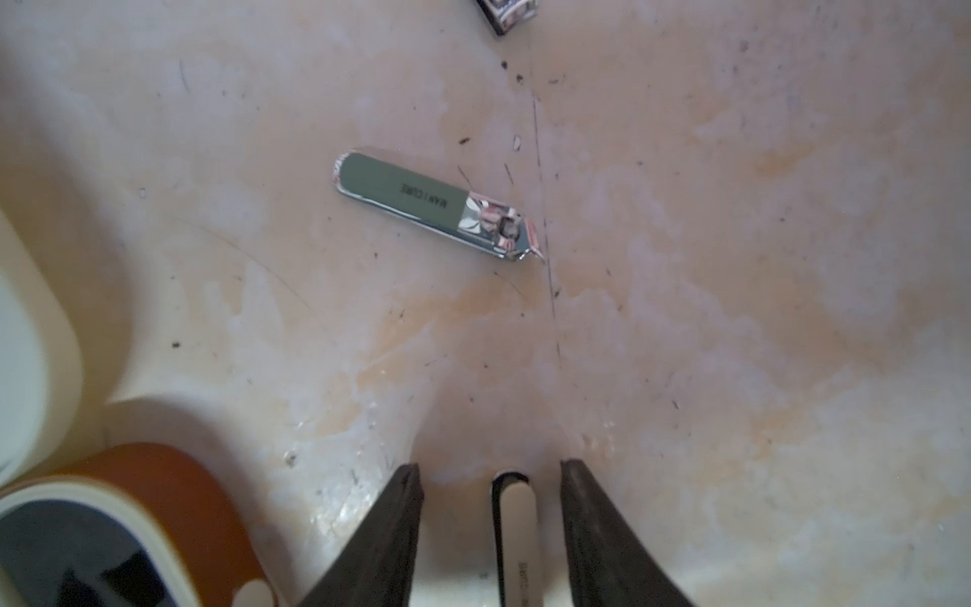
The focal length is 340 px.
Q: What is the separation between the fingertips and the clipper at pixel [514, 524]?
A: Measured at the fingertips, my distance to the clipper at pixel [514, 524] is 0.014 m.
